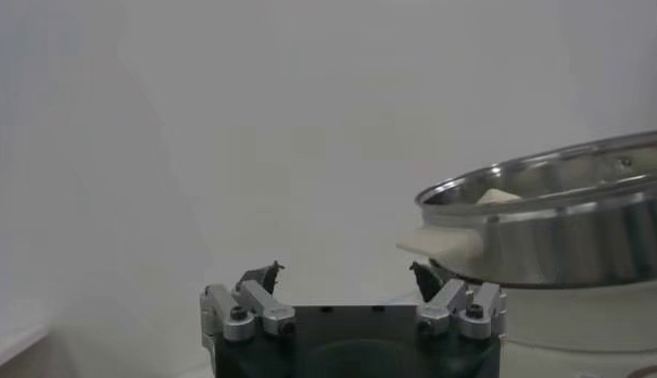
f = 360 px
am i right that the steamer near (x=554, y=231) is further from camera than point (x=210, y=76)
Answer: no
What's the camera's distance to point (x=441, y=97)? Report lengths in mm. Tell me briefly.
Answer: 694 millimeters or so.
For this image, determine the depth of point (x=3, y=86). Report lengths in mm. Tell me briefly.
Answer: Approximately 597 millimeters.
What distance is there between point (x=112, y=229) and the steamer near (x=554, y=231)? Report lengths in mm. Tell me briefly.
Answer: ~681 millimeters
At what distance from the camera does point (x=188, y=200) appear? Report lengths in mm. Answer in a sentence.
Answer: Point (x=188, y=200) sits about 655 millimeters away.
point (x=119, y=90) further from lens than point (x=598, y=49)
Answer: no
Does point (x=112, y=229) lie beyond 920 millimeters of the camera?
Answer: no
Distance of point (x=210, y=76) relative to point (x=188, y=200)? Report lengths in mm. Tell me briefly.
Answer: About 227 millimeters.
